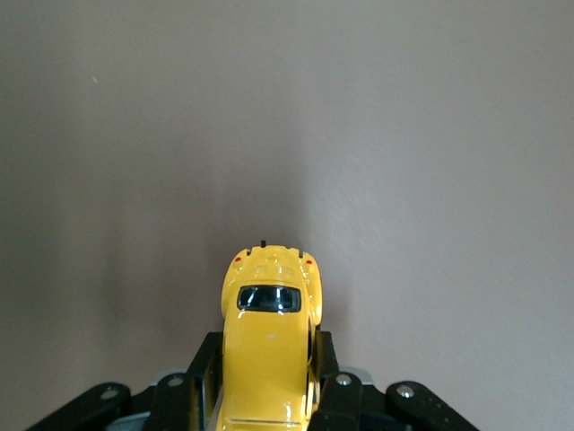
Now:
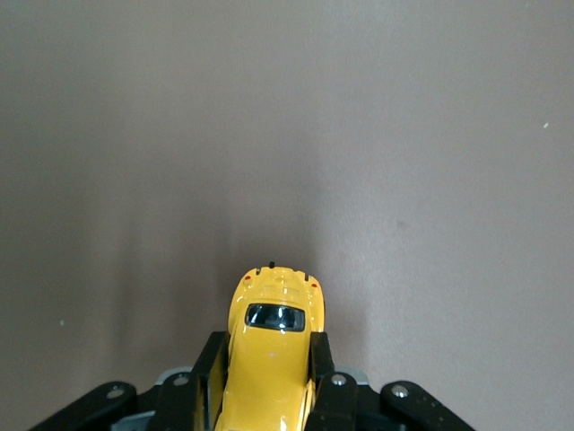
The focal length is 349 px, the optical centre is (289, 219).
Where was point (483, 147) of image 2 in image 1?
out of view
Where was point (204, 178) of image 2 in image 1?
out of view
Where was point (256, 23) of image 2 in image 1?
out of view
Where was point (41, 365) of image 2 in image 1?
[77, 116]
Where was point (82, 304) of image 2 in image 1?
[111, 59]
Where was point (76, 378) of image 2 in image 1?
[111, 127]
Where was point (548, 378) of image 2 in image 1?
[551, 106]
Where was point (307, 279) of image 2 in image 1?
moved
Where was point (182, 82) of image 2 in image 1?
out of view
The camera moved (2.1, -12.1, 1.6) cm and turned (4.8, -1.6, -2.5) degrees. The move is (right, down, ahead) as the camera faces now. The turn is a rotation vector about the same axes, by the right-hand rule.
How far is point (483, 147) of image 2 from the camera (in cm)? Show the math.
Match in image 1: out of view, so can't triangulate
Estimated depth ≈ 18.8 cm
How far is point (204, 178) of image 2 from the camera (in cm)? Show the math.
Match in image 1: out of view, so can't triangulate
Estimated depth ≈ 18.8 cm
